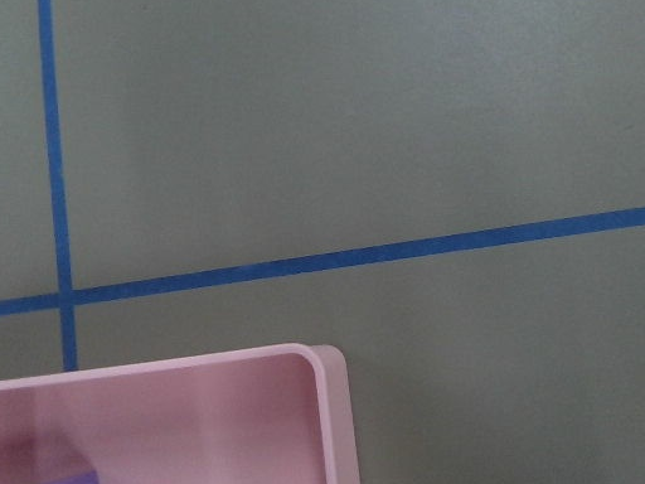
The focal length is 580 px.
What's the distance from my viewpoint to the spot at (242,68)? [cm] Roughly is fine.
It's about 38 centimetres away.
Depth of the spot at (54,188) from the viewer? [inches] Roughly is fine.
It's about 16 inches away.
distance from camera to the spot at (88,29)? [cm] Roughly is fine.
Roughly 41 centimetres.
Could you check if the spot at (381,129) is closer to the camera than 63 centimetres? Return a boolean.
true
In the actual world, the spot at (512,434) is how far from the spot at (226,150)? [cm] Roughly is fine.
Around 25 centimetres.
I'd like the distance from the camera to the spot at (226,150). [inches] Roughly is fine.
The depth is 15 inches.
